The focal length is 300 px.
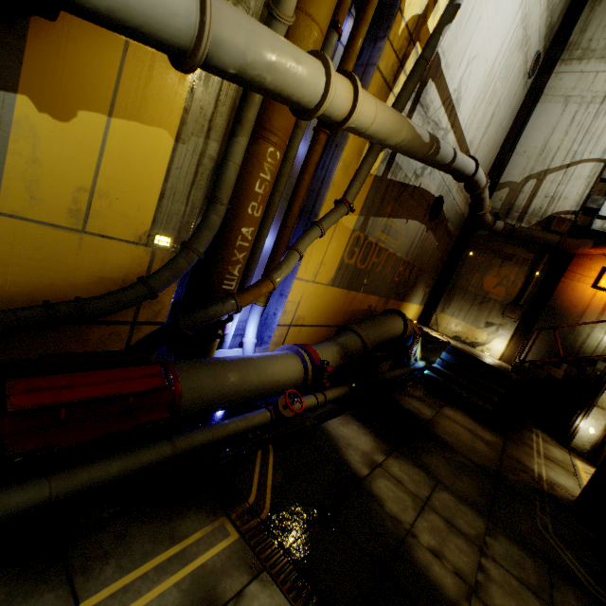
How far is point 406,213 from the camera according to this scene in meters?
8.57

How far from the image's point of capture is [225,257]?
14.5 feet

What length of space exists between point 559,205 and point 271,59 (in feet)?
42.8

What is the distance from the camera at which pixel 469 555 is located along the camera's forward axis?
12.0 feet

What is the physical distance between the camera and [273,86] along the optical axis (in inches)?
113

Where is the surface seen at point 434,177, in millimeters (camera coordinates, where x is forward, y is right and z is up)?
(8914, 3858, 3691)

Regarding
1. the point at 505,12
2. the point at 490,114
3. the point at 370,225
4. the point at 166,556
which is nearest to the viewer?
the point at 166,556

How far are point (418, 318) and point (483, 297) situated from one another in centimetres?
267

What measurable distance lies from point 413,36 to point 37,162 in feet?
21.6

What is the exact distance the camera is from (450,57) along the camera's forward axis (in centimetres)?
693

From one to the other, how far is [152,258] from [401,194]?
6.42 metres

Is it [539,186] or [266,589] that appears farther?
[539,186]

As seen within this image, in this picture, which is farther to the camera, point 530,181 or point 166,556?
point 530,181

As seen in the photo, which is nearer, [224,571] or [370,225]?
[224,571]

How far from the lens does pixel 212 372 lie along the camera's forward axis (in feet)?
12.9

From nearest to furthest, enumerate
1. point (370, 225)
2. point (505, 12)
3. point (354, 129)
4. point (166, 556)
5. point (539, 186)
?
point (166, 556) < point (354, 129) < point (370, 225) < point (505, 12) < point (539, 186)

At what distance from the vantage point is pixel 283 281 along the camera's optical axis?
20.6ft

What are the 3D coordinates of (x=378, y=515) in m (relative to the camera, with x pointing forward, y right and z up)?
(3.70, 0.92, -2.60)

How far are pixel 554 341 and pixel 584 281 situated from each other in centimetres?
230

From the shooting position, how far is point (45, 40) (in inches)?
97.9

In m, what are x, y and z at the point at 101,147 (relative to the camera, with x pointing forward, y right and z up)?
(3.03, -2.01, 1.56)

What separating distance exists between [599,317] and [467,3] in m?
10.3

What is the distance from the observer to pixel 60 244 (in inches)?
122
